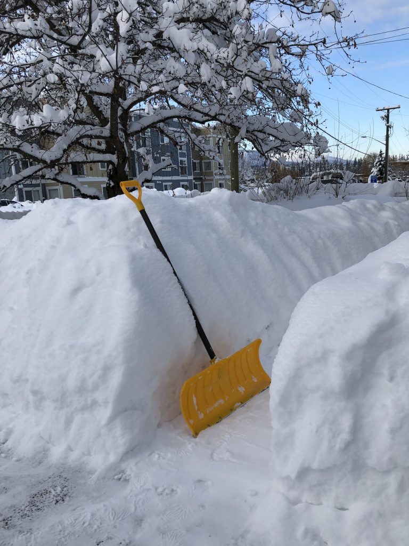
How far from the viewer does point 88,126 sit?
24.7 ft

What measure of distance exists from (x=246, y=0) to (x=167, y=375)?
5409 millimetres

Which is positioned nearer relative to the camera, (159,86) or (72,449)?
(72,449)

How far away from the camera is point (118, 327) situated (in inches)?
118

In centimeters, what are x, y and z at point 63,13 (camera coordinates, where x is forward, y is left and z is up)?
(636, 220, 404)

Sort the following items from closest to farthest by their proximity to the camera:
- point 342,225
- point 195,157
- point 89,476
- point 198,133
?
point 89,476, point 342,225, point 198,133, point 195,157

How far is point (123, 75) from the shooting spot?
621cm

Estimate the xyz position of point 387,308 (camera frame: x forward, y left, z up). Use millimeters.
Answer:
(1913, -858, -168)

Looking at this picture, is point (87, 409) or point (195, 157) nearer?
point (87, 409)

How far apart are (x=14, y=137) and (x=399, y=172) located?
49.5m

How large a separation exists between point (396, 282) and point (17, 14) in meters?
7.89

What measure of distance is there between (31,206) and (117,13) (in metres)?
19.4

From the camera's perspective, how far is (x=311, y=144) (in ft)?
27.4

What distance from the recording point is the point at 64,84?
6.42 m

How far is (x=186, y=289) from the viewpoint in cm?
350

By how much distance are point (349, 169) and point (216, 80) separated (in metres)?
7.25

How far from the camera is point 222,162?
934 centimetres

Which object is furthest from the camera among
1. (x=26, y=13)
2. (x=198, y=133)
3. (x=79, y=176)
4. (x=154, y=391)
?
(x=79, y=176)

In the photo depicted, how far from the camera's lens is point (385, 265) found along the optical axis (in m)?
2.11

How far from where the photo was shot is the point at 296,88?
23.0ft

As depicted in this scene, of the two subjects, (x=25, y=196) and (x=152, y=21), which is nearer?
(x=152, y=21)

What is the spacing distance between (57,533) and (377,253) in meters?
2.44

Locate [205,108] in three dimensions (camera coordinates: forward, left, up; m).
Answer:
(7.26, -0.02, 2.92)
